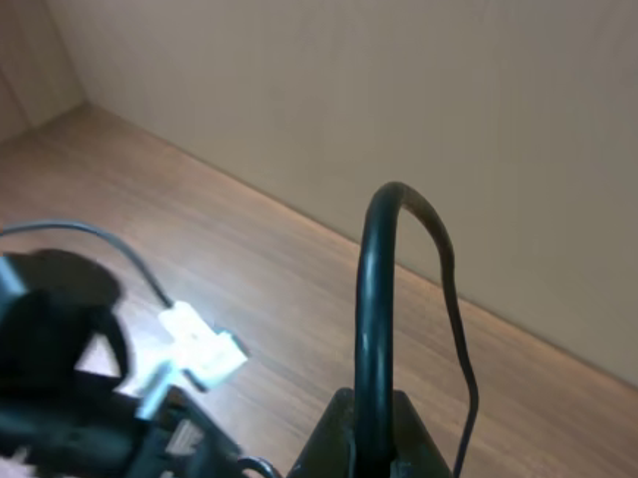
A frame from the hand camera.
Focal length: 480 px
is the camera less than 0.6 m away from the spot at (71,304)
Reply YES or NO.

YES.

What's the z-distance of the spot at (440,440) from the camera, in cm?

53.7 cm.

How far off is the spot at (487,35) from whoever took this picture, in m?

0.415 m.

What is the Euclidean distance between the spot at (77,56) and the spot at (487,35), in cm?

76.4 cm.

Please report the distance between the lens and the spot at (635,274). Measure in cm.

47.0 cm.

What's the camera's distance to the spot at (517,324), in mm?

631 mm.

